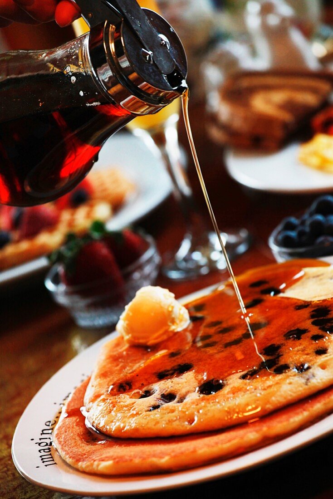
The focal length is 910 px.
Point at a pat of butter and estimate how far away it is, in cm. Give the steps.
Position in the image: (152, 317)
Edge pixels: (117, 330), (182, 305)
Size in the image = sqrt((182 - 117)**2 + (330 - 305)**2) = 70 px
Physical size ~ 4.2 cm
Depth = focal length * physical size / size in the image = 910 * 4.2 / 70 = 54.6 cm
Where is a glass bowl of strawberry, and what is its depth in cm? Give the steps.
Position in the image: (102, 273)
Edge pixels: (55, 300), (154, 241)
Size in the image = sqrt((154 - 55)**2 + (300 - 241)**2) = 115 px
Physical size ~ 8.7 cm
Depth = focal length * physical size / size in the image = 910 * 8.7 / 115 = 68.8 cm
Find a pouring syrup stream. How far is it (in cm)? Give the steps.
Position in the image: (213, 218)
Edge pixels: (181, 96), (263, 359)
Size in the image = sqrt((263 - 181)**2 + (359 - 96)**2) = 275 px
Physical size ~ 15.8 cm
Depth = focal length * physical size / size in the image = 910 * 15.8 / 275 = 52.3 cm
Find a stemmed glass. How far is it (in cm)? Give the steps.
Position in the image: (196, 232)
Edge pixels: (155, 114), (208, 271)
Size in the image = sqrt((208 - 155)**2 + (271 - 114)**2) = 166 px
Physical size ~ 13.7 cm
Depth = focal length * physical size / size in the image = 910 * 13.7 / 166 = 75.1 cm
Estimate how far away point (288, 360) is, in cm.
48.3
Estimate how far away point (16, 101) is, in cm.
52.0
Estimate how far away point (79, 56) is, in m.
0.501
